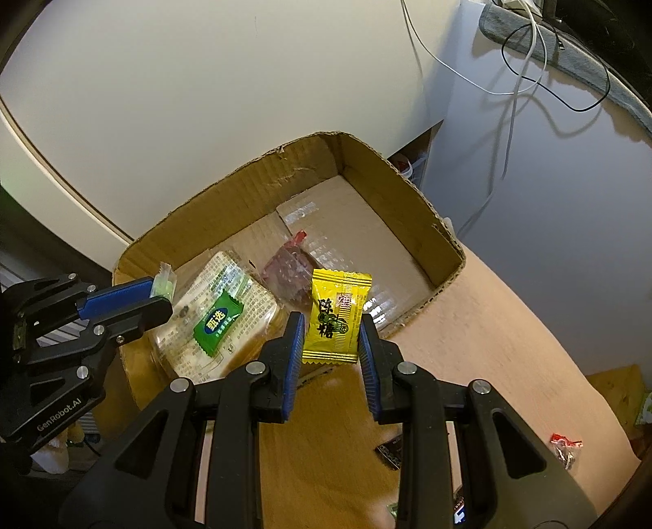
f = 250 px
**Question:** which is deeper point [462, 101] or point [185, 310]
Answer in JSON.
**Answer:** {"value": "point [462, 101]"}

**Question:** which is deeper point [393, 352] or point [359, 202]
Answer in JSON.
**Answer:** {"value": "point [359, 202]"}

**Question:** which is deeper point [507, 213] or point [277, 214]
Answer in JSON.
**Answer:** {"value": "point [507, 213]"}

**Question:** Is point [153, 208] out past 30 centimeters from the camera? Answer in JSON.
**Answer:** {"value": false}

**Question:** What's the spatial distance between point [462, 101] and point [277, 214] (centimetres)? Answer in JSON.
**Answer:** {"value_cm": 49.1}

